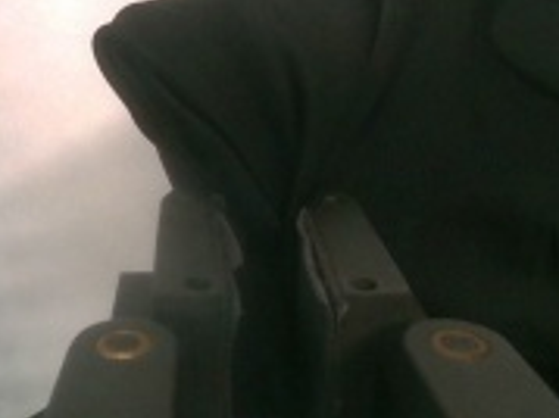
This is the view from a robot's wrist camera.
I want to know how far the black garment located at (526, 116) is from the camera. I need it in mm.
176 mm.
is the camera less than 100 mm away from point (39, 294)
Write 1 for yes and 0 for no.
0
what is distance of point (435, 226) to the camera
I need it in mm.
164 mm.
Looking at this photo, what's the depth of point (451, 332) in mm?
77 mm.
